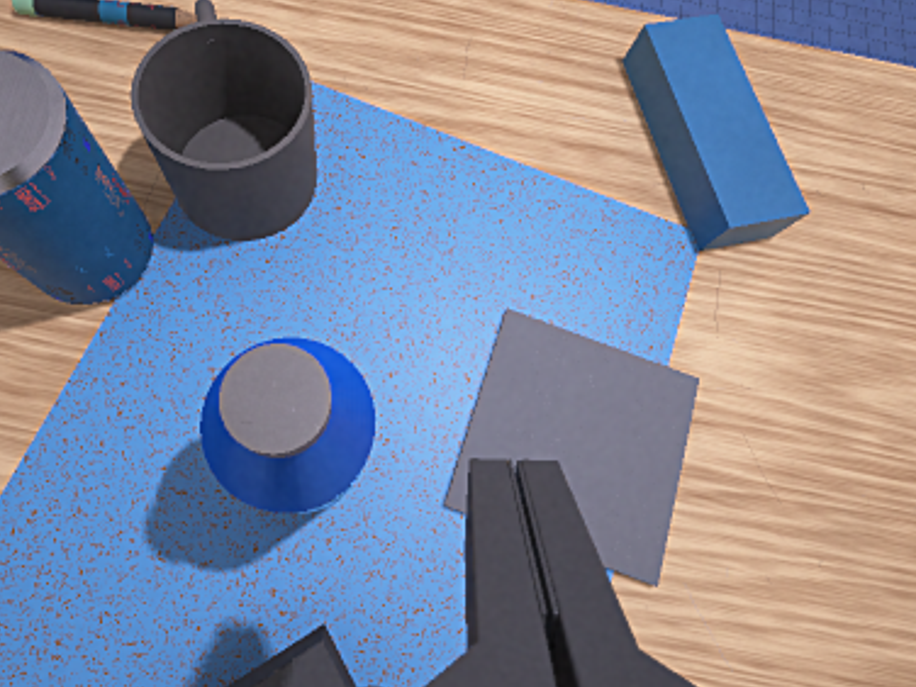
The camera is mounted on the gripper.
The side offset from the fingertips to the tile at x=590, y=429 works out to 3.0 inches right.
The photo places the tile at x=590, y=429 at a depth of 12.7 inches.
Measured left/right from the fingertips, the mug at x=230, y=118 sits 5.0 inches left.
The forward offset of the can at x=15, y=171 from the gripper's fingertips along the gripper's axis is 4.9 inches.
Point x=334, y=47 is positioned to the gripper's left.
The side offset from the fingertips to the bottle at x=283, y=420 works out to 2.0 inches left.
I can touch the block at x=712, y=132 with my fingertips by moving 5.9 inches right, 1.2 inches up and 11.2 inches forward.
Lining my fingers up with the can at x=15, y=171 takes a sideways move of 6.2 inches left.
